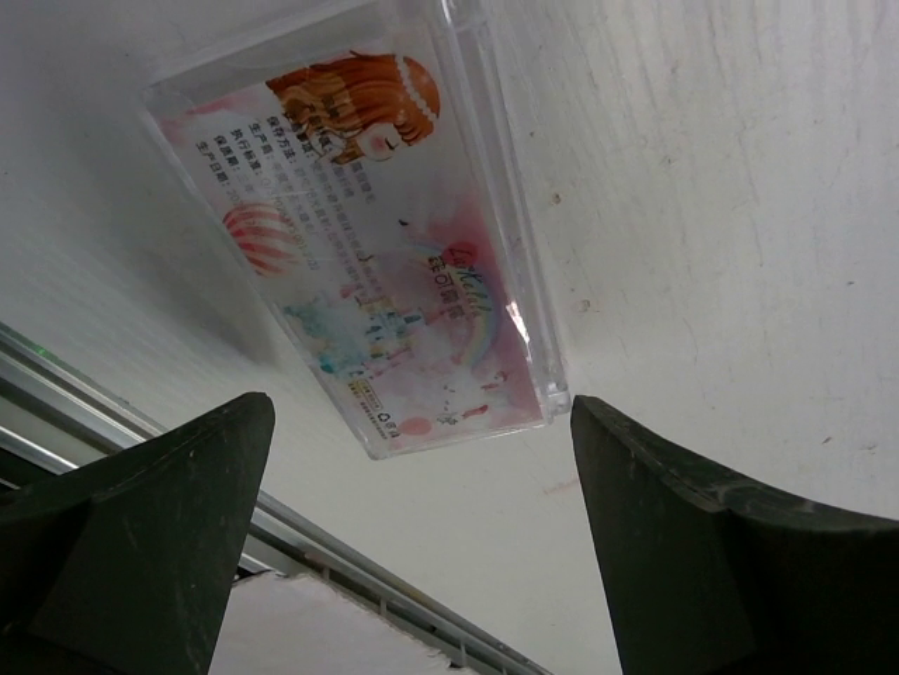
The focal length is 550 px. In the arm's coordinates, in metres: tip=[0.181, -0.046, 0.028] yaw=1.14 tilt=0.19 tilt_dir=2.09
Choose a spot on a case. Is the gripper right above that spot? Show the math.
Case: at (339, 137)
Going straight down, the gripper lands at: (418, 398)
Gap right in the picture ≈ -0.012 m
Gap up in the picture ≈ 0.072 m
Picture right, in the arm's axes = (cos(yaw), sin(yaw)) = (cos(1.14), sin(1.14)) = (0.418, 0.909)
Picture up, in the arm's axes = (-sin(yaw), cos(yaw)) = (-0.909, 0.418)
Move = gap right × picture right + gap up × picture up = -0.012 × (0.418, 0.909) + 0.072 × (-0.909, 0.418) = (-0.070, 0.019) m
Goal = tip + move = (0.181, -0.046) + (-0.070, 0.019) = (0.111, -0.027) m
Length of the move = √((-0.070)² + 0.019²) = 0.073 m
Lined up (within 0.02 m)? 0.073 ≥ 0.02, so no
